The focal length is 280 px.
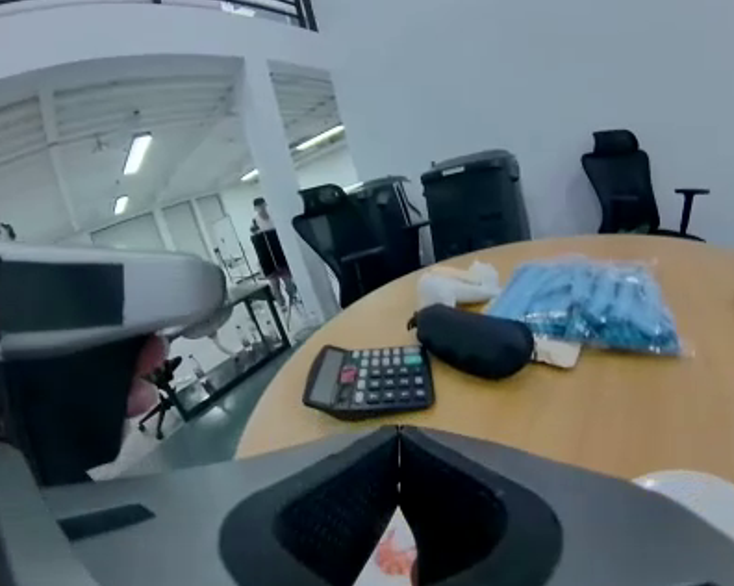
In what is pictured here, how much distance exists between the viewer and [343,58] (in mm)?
2094

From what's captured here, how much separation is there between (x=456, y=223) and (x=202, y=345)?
215.6 cm

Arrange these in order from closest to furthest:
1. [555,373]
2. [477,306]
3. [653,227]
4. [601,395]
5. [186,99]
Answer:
[601,395] < [555,373] < [477,306] < [653,227] < [186,99]

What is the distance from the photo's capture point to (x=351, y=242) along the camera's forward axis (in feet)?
5.551

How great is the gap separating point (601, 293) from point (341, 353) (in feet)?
1.205

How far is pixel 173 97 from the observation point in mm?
1975

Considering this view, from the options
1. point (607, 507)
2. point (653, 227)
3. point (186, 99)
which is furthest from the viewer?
point (186, 99)

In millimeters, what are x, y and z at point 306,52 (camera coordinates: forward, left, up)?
(2079, 611, 2173)

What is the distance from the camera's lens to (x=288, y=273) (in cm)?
276.9

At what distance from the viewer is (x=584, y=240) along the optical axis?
59.8 cm

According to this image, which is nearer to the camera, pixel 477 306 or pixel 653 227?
pixel 477 306

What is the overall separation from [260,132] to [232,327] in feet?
5.110

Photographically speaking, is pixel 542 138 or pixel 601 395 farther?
pixel 542 138

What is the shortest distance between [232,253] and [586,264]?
547.8 cm

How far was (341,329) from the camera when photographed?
1.770 feet

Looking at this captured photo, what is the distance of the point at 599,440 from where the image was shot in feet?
0.573

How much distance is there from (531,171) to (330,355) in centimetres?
201.2

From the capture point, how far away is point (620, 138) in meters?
1.214

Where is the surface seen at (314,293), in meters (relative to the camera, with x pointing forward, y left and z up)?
(2.325, 0.441, -0.008)

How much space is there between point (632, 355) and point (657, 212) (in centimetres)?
191.7

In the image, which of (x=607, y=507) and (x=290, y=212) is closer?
(x=607, y=507)

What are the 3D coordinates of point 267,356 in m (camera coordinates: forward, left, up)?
(2.211, 0.808, -0.515)

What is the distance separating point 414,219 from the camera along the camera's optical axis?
2072 millimetres
